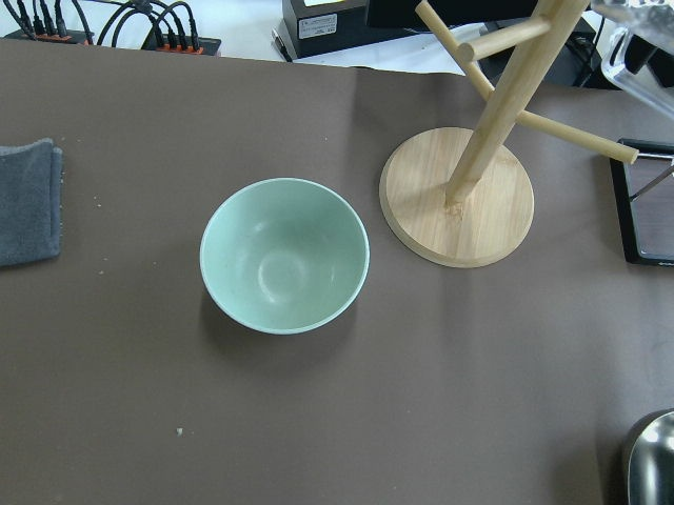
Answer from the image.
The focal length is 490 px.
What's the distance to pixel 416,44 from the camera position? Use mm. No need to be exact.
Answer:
~687 millimetres
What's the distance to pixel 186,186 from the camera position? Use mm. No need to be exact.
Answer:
~469 millimetres
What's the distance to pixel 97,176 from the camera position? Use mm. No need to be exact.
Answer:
~467 millimetres
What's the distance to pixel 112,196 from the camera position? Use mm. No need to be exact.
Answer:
~461 millimetres
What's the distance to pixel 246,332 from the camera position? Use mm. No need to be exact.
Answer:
~418 millimetres
